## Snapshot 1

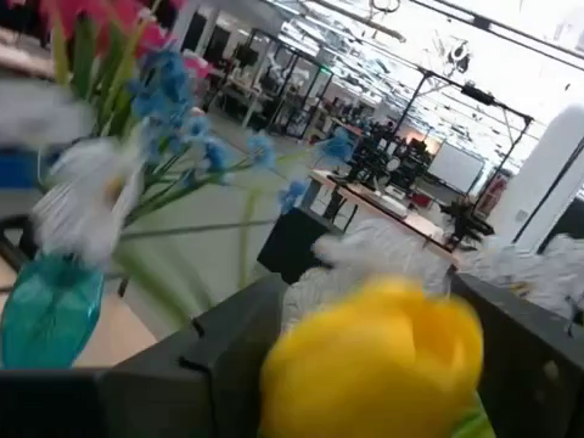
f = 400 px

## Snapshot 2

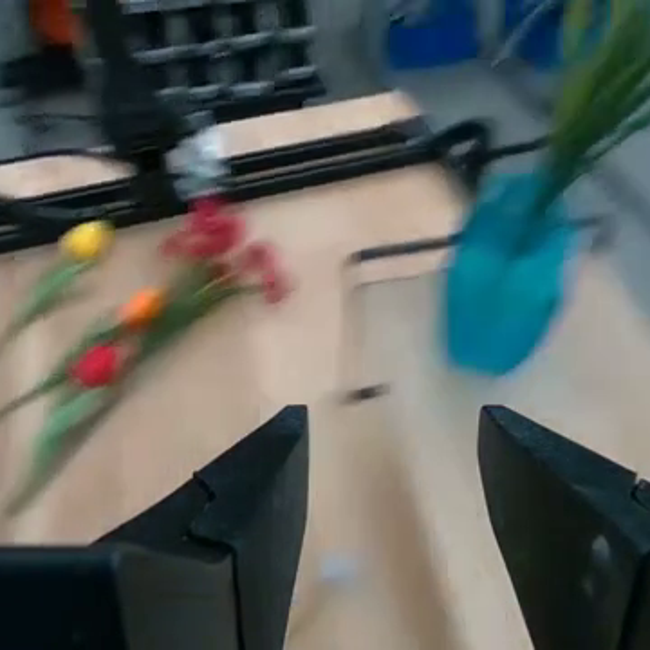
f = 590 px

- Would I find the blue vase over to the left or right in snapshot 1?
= left
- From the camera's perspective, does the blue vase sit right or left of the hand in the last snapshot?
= right
